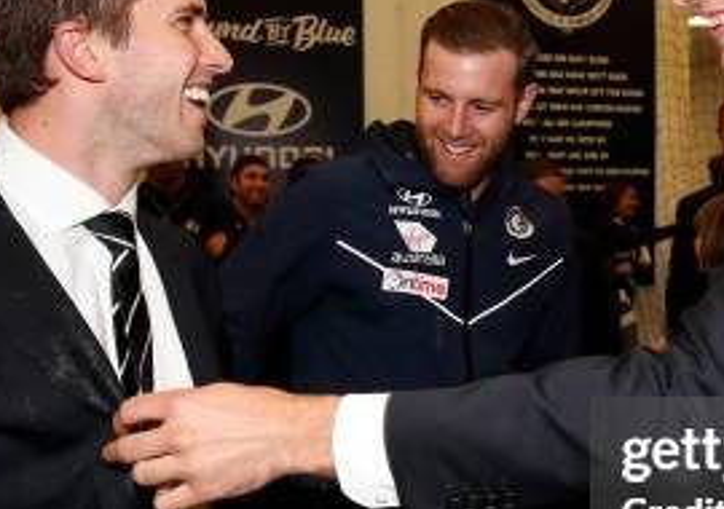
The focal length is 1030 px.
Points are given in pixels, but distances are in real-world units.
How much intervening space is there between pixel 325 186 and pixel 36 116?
3.13 ft

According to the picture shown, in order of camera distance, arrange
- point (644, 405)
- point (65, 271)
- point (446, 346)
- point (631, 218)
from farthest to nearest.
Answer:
point (631, 218) → point (446, 346) → point (65, 271) → point (644, 405)

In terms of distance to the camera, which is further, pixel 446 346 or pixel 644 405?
pixel 446 346

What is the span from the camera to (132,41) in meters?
1.41

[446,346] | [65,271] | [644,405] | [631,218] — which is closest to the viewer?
[644,405]

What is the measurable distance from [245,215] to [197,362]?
4.81 m

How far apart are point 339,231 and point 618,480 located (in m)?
1.21

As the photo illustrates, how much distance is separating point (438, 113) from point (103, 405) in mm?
1295

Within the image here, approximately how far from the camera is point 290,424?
1175mm

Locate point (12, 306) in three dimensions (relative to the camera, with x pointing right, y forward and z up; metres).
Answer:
(-0.40, 1.21, -0.06)

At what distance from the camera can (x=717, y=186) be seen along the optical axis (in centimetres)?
470

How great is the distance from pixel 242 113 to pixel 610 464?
582cm

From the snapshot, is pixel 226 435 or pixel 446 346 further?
pixel 446 346

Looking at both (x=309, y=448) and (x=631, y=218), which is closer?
(x=309, y=448)

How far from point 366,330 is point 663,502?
1125mm

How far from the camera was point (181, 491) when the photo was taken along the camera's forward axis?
114cm

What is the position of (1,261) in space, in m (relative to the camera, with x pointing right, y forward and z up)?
(-0.42, 1.23, -0.01)

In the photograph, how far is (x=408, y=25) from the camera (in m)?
7.17

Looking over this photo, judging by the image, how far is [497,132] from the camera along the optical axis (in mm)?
2322

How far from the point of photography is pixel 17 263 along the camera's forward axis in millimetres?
1241

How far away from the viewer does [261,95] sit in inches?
265

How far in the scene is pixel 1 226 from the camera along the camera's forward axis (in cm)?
126

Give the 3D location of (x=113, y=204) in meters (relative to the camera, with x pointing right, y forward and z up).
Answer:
(-0.35, 1.49, 0.07)
